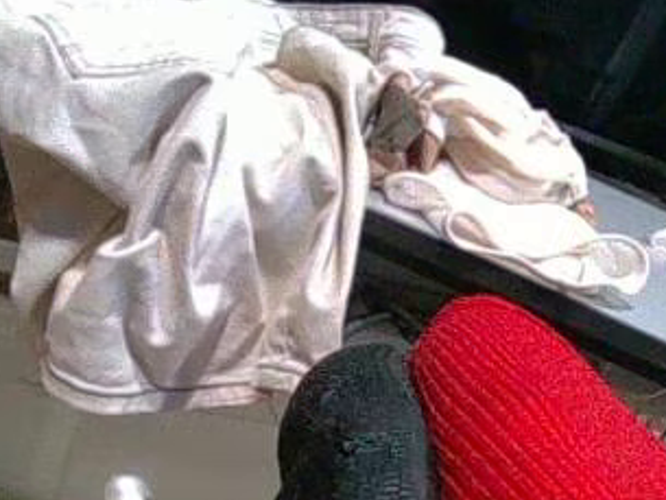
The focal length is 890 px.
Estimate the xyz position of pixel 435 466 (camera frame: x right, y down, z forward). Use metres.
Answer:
(0.008, 0.017, 0.067)

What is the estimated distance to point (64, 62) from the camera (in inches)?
19.04

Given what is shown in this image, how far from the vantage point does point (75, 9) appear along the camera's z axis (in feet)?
1.680

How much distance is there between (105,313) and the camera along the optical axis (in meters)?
0.464

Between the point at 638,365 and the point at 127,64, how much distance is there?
1.138ft

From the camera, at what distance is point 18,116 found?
48.2 cm

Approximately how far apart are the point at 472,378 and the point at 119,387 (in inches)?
17.26

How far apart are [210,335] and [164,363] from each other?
31 millimetres

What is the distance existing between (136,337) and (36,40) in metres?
0.173

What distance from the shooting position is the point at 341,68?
1.890 ft

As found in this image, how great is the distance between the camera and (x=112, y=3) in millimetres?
531

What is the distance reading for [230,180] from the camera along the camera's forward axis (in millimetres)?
502

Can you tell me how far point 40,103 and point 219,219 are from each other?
113 mm

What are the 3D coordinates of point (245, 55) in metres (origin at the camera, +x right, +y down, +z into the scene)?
(-0.057, -0.123, 0.580)

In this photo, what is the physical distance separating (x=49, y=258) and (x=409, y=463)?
467mm

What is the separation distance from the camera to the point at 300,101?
54.4cm

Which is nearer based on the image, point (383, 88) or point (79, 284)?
point (79, 284)

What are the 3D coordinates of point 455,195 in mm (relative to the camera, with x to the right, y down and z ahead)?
(79, -34, 578)

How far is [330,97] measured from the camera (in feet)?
1.833
